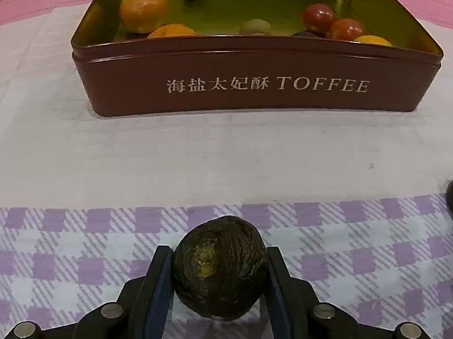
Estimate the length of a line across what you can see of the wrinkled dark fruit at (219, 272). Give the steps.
Physical span ≈ 3.8 cm
Edges: (219, 217), (219, 318)
Apparent span = 318 - 217 = 101 px
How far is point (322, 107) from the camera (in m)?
0.18
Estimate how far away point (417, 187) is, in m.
0.15
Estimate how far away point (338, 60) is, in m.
0.14
